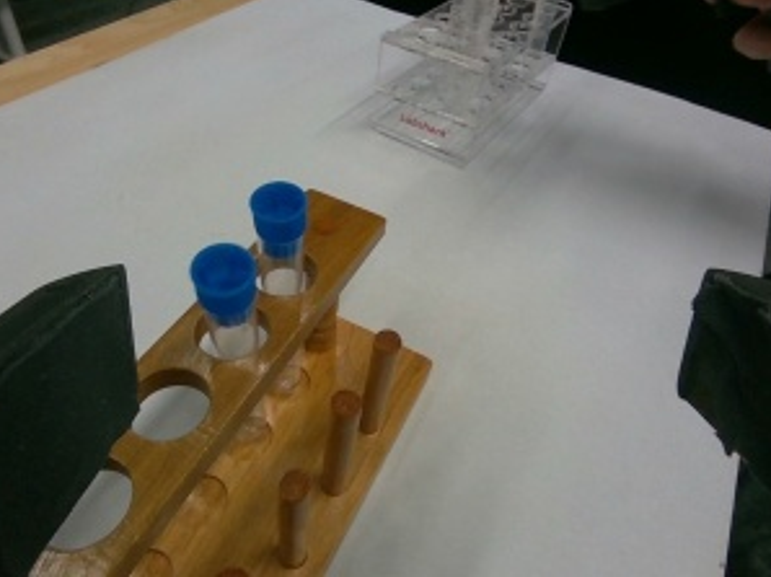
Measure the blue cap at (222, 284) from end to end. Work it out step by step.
Physical span ≈ 1.9 cm
Opposite edges: (222, 244), (222, 319)
Apparent span = 319 − 244 = 75 px
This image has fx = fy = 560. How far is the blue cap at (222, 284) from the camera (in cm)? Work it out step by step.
Distance from the camera = focal length × physical span ÷ apparent span = 560 × 1.9 ÷ 75 = 14.2 cm
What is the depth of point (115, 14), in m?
1.973
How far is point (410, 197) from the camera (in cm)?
36.7
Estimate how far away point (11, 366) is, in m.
0.060
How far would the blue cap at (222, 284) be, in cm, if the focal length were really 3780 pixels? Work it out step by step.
Distance from the camera = focal length × physical span ÷ apparent span = 3780 × 1.9 ÷ 75 = 95.8 cm
